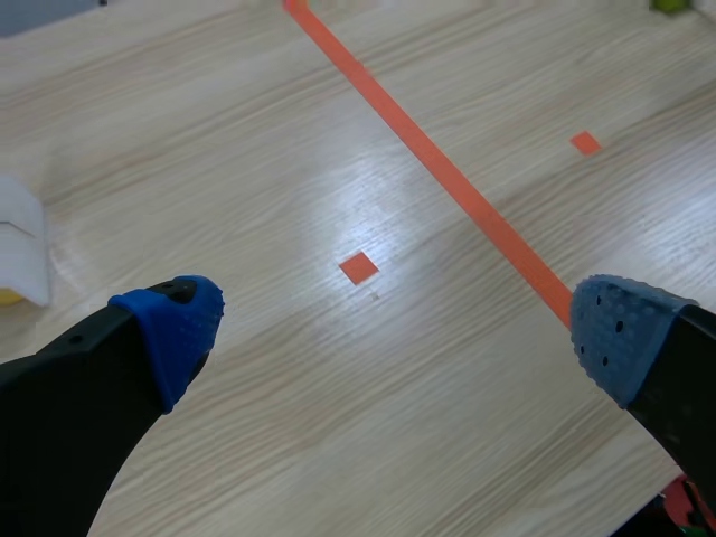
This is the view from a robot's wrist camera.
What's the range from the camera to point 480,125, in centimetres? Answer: 34.8 centimetres
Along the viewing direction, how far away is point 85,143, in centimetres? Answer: 34.8 centimetres
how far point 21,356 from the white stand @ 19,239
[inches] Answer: 3.0 inches
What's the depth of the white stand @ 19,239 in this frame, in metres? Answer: 0.286 metres
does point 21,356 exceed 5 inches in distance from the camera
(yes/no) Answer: Yes
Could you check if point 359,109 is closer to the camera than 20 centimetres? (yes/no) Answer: No
